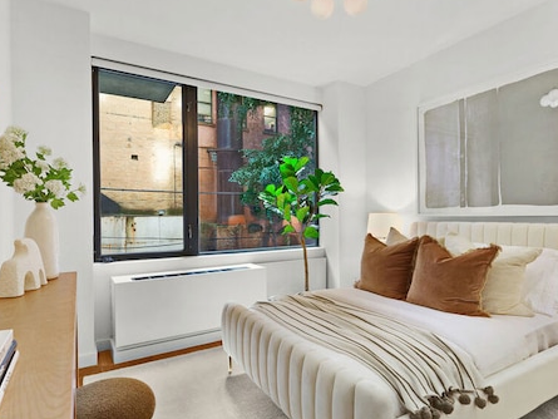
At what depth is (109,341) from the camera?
307 cm

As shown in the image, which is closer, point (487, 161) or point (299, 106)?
point (487, 161)

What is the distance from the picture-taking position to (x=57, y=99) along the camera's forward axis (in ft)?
8.71

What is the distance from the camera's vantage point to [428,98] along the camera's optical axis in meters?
3.46

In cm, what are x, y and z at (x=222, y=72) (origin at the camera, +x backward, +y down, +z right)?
(-366, -145, -59)

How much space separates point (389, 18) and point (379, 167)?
169 cm

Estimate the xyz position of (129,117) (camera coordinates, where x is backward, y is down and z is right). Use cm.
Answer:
(-334, -89, -143)

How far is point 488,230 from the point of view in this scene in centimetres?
280

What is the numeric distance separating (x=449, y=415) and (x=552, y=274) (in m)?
1.47

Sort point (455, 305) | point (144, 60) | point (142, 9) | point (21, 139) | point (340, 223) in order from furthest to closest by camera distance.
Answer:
point (340, 223) → point (144, 60) → point (142, 9) → point (455, 305) → point (21, 139)

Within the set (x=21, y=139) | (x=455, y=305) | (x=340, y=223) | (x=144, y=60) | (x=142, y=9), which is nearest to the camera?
(x=21, y=139)

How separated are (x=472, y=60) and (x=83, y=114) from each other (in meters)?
3.35

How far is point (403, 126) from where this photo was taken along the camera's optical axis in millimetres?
3750

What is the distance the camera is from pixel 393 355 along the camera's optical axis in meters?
1.53

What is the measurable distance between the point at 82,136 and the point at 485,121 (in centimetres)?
335

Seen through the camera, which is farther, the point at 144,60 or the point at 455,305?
the point at 144,60

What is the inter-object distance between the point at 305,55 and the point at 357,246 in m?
2.24

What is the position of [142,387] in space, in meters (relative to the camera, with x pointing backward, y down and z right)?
(-1.25, 0.64, -0.49)

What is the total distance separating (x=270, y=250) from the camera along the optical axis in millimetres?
4153

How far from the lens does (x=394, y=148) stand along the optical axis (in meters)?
3.86

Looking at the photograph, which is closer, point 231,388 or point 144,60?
point 231,388

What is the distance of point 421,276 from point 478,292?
0.36 m

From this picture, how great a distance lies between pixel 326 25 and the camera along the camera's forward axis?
2.92m
